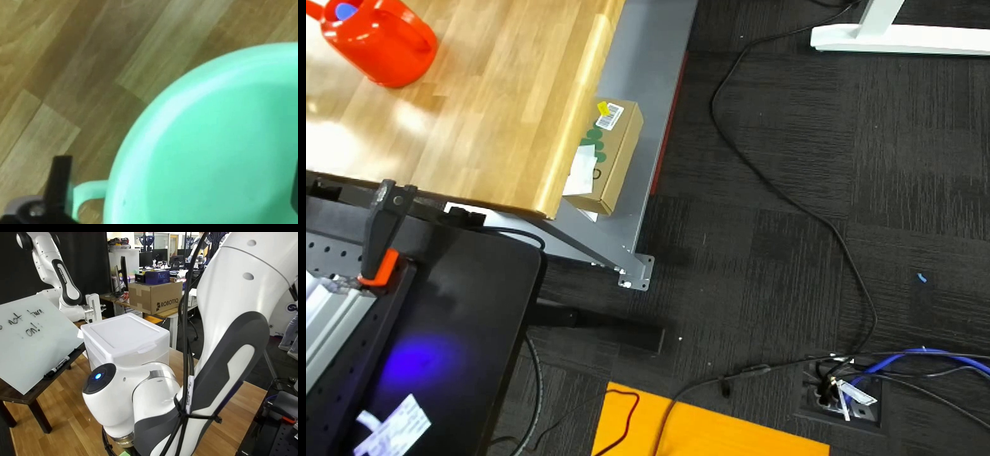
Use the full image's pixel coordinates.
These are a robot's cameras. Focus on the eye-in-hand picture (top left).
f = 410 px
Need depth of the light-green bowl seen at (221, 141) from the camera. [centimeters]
23.5 centimeters
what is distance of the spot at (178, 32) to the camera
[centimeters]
22.8 centimeters
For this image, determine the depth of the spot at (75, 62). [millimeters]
231 millimeters
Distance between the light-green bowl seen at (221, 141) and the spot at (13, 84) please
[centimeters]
12.4 centimeters
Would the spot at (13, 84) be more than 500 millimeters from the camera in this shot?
no
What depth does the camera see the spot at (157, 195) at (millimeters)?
235 millimeters
